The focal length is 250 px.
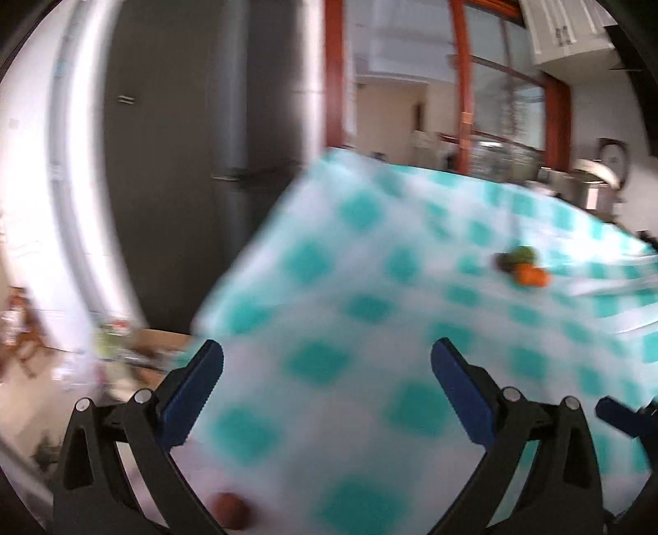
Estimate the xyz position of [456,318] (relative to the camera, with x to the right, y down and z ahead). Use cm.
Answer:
(17.3, 6.3, 30.8)

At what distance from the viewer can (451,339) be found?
27.3 centimetres

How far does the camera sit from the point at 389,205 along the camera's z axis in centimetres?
36.8

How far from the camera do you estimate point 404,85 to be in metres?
3.557

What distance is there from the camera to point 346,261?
35.3 cm

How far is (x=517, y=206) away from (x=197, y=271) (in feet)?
3.001

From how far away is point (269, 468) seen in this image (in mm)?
145

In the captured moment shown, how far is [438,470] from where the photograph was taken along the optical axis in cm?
13.7

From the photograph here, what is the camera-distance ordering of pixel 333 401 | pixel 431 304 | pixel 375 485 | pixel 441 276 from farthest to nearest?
pixel 441 276 > pixel 431 304 > pixel 333 401 > pixel 375 485

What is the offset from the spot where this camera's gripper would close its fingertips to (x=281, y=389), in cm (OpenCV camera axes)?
(-4.3, 7.4, 8.5)

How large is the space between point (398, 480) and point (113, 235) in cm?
109.2

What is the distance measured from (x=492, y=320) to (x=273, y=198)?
2.338 ft

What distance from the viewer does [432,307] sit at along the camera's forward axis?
13.09 inches

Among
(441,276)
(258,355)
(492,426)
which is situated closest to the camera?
(492,426)

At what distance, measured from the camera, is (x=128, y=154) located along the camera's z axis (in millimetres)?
571

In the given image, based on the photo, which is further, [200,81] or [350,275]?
[200,81]

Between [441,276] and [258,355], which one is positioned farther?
[441,276]

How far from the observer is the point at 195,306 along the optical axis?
0.829 meters

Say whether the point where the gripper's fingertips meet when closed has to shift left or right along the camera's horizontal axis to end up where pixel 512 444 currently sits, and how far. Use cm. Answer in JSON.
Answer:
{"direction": "right", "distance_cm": 4.7}

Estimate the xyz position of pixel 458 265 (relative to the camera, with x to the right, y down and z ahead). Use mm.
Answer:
(238, -11, 425)

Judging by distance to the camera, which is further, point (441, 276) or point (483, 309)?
point (441, 276)

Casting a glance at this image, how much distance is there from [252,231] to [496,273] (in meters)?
0.623

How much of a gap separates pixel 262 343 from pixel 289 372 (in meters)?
0.053

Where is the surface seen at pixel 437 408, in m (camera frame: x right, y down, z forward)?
(0.099, 0.124, 0.192)

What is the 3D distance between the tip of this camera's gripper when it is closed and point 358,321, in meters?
0.183

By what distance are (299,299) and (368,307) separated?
0.300 feet

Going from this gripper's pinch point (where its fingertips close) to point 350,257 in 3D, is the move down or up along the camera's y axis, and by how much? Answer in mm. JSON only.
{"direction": "up", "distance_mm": 54}
